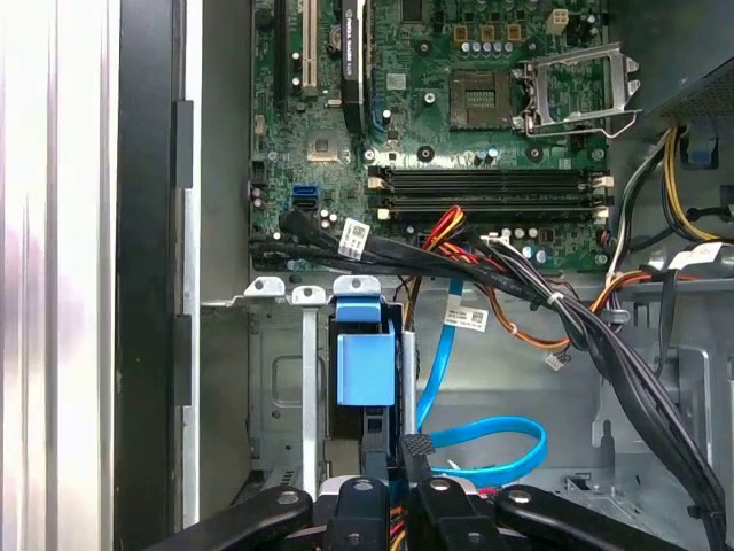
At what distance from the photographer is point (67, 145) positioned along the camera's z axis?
1.102ft

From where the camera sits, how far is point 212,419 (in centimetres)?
23.3

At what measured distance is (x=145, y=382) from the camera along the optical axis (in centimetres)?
15.3

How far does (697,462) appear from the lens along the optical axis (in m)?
0.193

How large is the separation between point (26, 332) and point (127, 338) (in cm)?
24.7

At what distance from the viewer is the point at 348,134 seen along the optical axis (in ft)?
1.032

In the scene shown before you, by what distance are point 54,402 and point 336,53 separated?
1.059 ft

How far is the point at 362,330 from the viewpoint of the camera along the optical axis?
0.565 ft

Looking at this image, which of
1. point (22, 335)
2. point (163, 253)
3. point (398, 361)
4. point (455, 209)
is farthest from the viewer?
point (22, 335)

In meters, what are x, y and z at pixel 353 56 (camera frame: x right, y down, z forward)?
(-0.006, -0.122, 0.247)

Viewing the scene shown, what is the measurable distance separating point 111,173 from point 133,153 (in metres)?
0.212

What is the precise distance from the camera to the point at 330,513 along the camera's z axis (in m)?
0.107

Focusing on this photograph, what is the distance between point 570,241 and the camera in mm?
310

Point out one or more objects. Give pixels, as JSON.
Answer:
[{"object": "looping blue wire", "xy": [535, 443]}]

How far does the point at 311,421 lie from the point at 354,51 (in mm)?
194

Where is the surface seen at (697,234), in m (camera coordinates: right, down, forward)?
(0.206, -0.028, 0.278)

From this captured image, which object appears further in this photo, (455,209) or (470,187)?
(470,187)

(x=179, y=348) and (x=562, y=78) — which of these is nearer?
(x=179, y=348)
